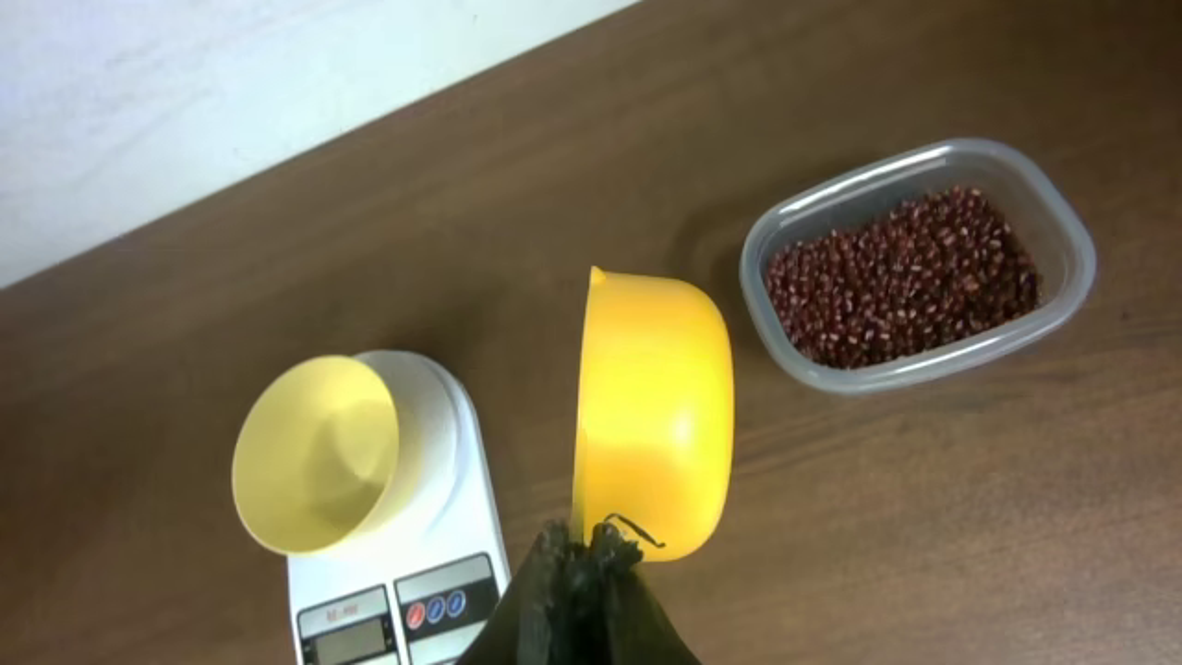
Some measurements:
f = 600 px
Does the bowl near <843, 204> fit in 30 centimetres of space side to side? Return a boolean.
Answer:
true
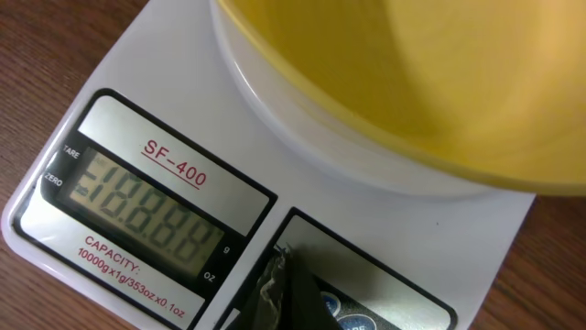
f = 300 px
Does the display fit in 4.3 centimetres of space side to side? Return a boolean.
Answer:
true
